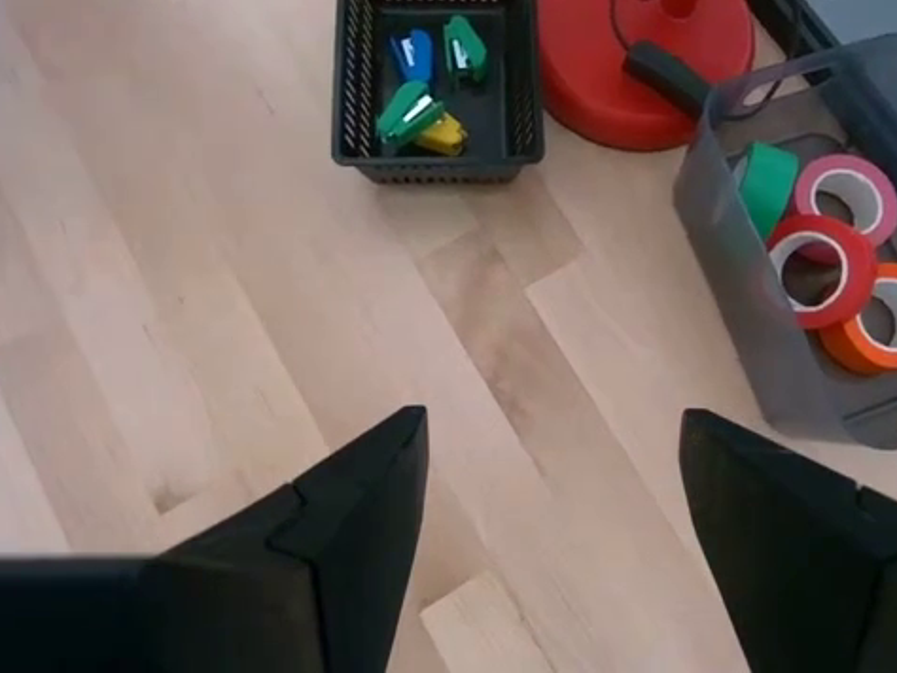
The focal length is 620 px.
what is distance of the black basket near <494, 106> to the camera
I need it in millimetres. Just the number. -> 393
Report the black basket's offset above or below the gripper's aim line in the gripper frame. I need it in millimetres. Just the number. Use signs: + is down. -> -51
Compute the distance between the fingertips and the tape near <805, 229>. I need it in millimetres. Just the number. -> 281
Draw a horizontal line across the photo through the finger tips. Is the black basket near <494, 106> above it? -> yes
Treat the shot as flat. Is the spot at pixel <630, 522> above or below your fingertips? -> below
